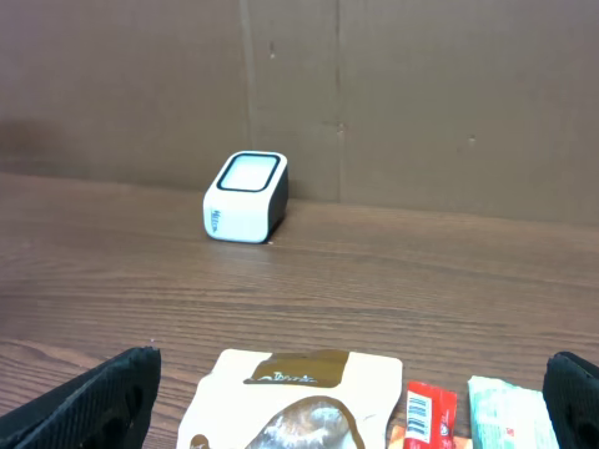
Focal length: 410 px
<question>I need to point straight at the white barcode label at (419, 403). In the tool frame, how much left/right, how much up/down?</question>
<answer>It's 4.2 centimeters right and 14.2 centimeters down in the gripper's frame.</answer>
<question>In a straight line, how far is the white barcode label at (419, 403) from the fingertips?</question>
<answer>18.8 centimeters.</answer>
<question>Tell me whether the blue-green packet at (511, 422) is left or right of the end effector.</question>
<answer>Pretty sure it's right.</answer>
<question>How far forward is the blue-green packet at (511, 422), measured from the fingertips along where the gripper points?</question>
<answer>Roughly 11.4 centimeters.</answer>
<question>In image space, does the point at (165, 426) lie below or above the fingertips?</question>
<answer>The point at (165, 426) appears below the fingertips in the image.</answer>
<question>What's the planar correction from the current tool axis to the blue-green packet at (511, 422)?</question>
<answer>Aligning the claw with the blue-green packet at (511, 422) in gripper coordinates takes 10.3 centimeters right and 15.7 centimeters down.</answer>
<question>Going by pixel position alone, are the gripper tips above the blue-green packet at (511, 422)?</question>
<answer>Yes.</answer>
